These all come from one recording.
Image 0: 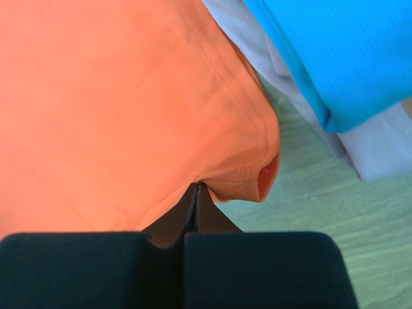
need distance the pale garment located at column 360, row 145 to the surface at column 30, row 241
12.7 cm
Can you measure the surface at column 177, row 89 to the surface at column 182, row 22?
4.3 cm
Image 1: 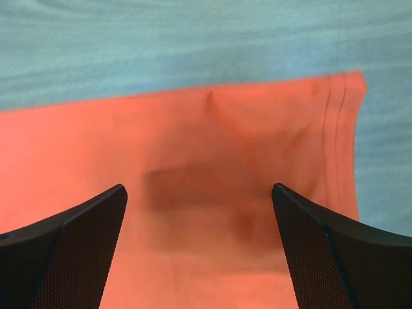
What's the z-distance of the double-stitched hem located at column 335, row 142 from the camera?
14.6 cm
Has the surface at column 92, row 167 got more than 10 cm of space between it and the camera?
Yep
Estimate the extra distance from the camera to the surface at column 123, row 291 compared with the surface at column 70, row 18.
3.1 cm
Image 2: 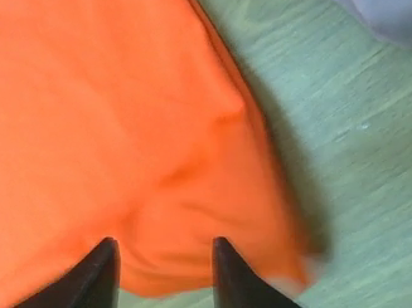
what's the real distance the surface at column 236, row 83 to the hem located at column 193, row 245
7.6 cm
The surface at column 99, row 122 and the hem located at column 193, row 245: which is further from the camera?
The surface at column 99, row 122
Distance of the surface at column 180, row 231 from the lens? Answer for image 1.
16.9 cm
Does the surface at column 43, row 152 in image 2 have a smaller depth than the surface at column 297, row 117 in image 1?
Nope
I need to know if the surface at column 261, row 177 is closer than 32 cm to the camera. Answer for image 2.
Yep
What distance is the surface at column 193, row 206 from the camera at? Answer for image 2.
22.3 cm
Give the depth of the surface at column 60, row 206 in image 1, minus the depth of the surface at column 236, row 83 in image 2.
-4.3 cm
